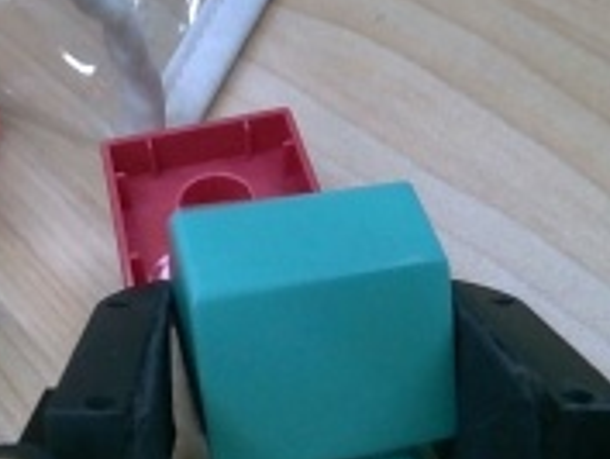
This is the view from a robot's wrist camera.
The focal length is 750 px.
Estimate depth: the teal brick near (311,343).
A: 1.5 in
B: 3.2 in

B

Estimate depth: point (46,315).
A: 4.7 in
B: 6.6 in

A

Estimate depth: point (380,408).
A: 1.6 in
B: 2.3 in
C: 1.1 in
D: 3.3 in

D

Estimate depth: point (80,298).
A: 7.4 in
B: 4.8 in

B

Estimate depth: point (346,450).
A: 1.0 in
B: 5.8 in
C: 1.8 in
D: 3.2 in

D

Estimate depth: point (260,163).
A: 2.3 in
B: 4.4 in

B

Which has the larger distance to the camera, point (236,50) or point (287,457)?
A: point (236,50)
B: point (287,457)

A

